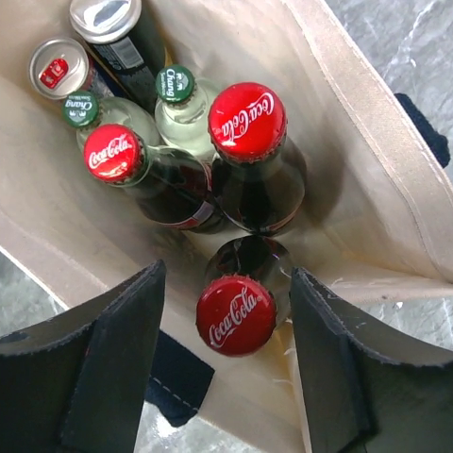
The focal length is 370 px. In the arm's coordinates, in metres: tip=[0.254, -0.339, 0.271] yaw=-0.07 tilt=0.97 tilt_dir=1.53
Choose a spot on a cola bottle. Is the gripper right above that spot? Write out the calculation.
Cola bottle: at (243, 301)
Going straight down, the gripper lands at: (226, 272)
Gap right in the picture ~ 0.008 m
Gap up in the picture ~ -0.008 m
Picture right, in the arm's axes = (cos(yaw), sin(yaw)) = (cos(-0.07), sin(-0.07)) = (0.998, -0.070)
Picture up, in the arm's axes = (-sin(yaw), cos(yaw)) = (0.070, 0.998)
Move = gap right * picture right + gap up * picture up = 0.008 * (0.998, -0.070) + (-0.008) * (0.070, 0.998) = (0.007, -0.009) m
New position = tip + move = (0.254, -0.339) + (0.007, -0.009) = (0.261, -0.348) m
Length of the move = sqrt(0.007**2 + (-0.009)**2) = 0.011 m
Lined up (within 0.02 m)? 0.011 < 0.02, so yes
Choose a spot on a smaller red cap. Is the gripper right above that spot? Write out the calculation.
Smaller red cap: at (111, 150)
Going straight down, the gripper lands at: (226, 272)
Gap right in the picture ~ -0.055 m
Gap up in the picture ~ 0.054 m
Picture right, in the arm's axes = (cos(yaw), sin(yaw)) = (cos(-0.07), sin(-0.07)) = (0.998, -0.070)
Picture up, in the arm's axes = (-sin(yaw), cos(yaw)) = (0.070, 0.998)
Move = gap right * picture right + gap up * picture up = -0.055 * (0.998, -0.070) + 0.054 * (0.070, 0.998) = (-0.051, 0.058) m
New position = tip + move = (0.254, -0.339) + (-0.051, 0.058) = (0.203, -0.281) m
Length of the move = sqrt((-0.051)**2 + 0.058**2) = 0.077 m
Lined up (within 0.02 m)? 0.077 >= 0.02, so no
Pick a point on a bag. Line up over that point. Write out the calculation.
Bag: at (379, 231)
Going straight down, the gripper lands at: (226, 272)
Gap right in the picture ~ 0.085 m
Gap up in the picture ~ 0.024 m
Picture right, in the arm's axes = (cos(yaw), sin(yaw)) = (cos(-0.07), sin(-0.07)) = (0.998, -0.070)
Picture up, in the arm's axes = (-sin(yaw), cos(yaw)) = (0.070, 0.998)
Move = gap right * picture right + gap up * picture up = 0.085 * (0.998, -0.070) + 0.024 * (0.070, 0.998) = (0.087, 0.018) m
New position = tip + move = (0.254, -0.339) + (0.087, 0.018) = (0.341, -0.321) m
Length of the move = sqrt(0.087**2 + 0.018**2) = 0.089 m
Lined up before the move (within 0.02 m)? 0.089 >= 0.02, so no
